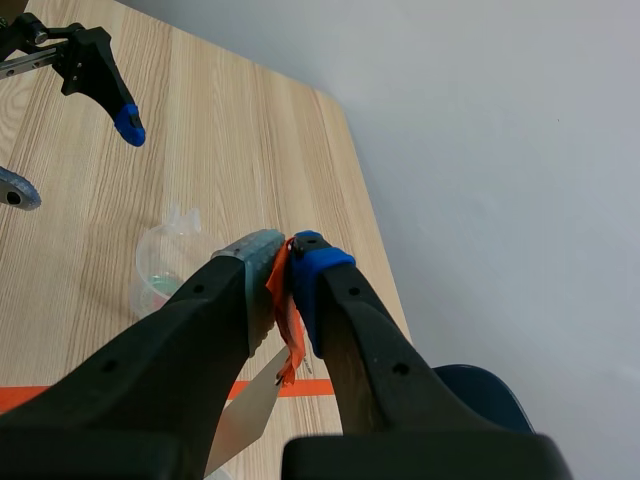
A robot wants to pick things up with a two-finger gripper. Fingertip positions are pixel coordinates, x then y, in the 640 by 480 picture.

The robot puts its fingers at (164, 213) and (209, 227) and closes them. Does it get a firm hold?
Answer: Yes

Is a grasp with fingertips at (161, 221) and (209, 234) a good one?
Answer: Yes

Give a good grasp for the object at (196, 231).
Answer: [[170, 222], [202, 235]]

